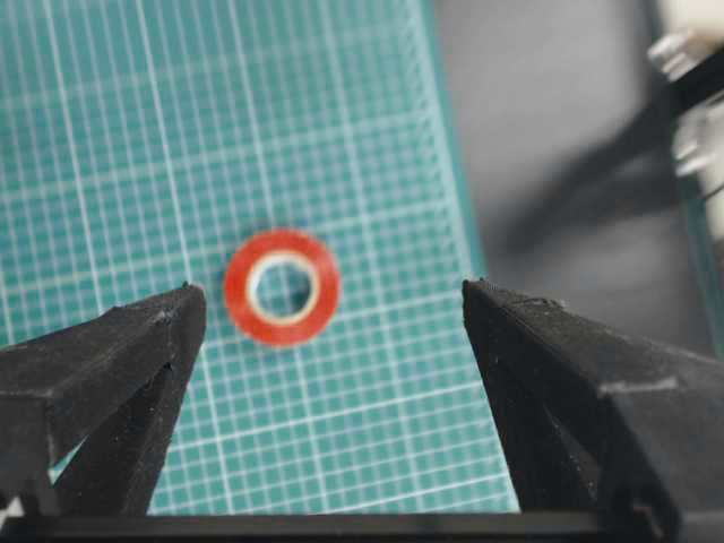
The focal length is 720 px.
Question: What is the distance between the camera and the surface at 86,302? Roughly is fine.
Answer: 39cm

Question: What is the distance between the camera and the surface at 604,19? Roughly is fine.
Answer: 41cm

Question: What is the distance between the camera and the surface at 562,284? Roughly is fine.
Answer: 40cm

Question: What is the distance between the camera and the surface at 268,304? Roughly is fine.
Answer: 40cm

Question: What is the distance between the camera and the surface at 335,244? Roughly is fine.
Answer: 40cm

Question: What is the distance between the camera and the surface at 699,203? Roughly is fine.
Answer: 41cm

